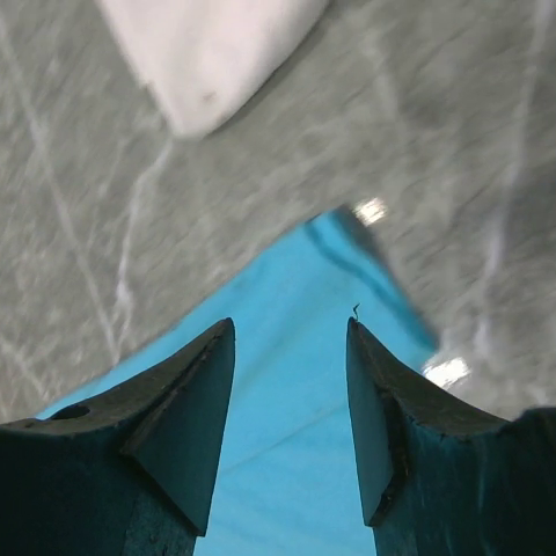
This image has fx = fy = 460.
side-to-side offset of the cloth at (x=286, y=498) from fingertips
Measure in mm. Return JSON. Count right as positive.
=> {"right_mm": -5}
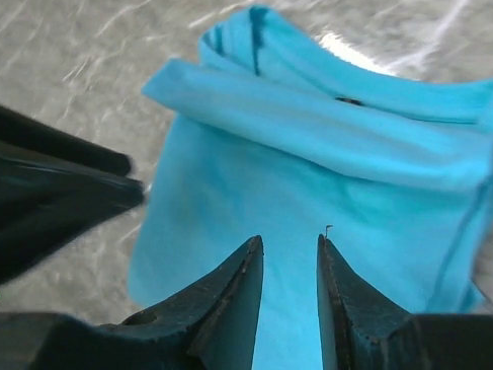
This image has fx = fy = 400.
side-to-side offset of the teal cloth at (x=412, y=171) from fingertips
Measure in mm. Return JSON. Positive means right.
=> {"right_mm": 55}
